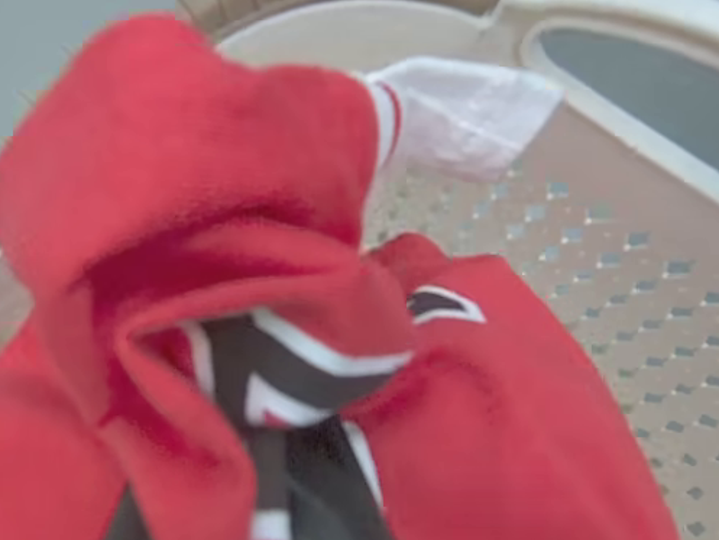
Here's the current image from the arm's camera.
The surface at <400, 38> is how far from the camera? Roughly 7.0 in from the viewpoint.
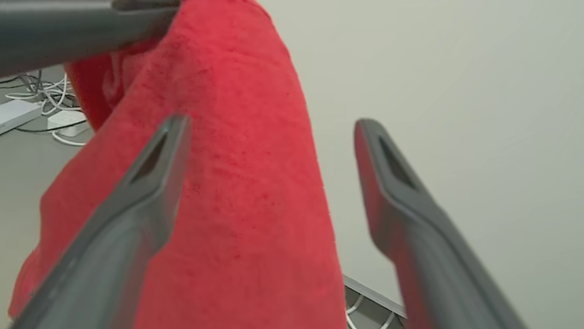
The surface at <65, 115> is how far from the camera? Roughly 47.7 in from the viewpoint.
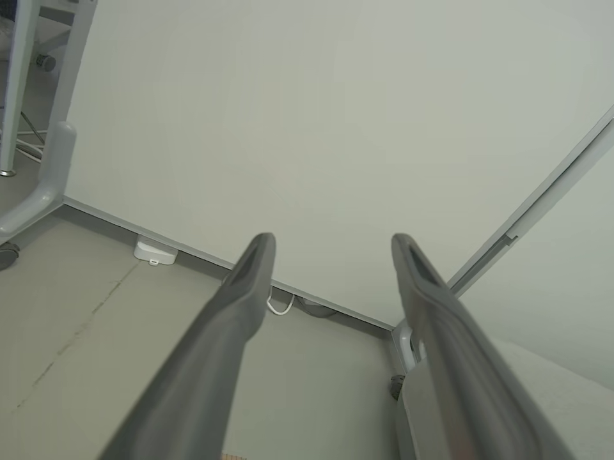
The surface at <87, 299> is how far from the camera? Roughly 25.9 in from the viewpoint.
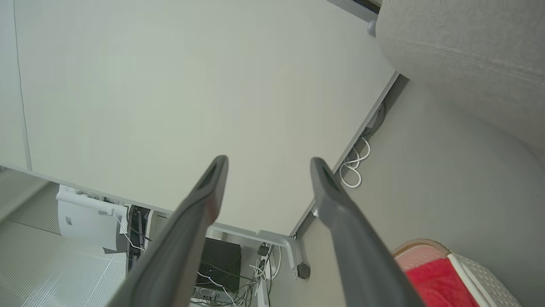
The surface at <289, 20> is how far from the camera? Roughly 23.5 in from the viewpoint.
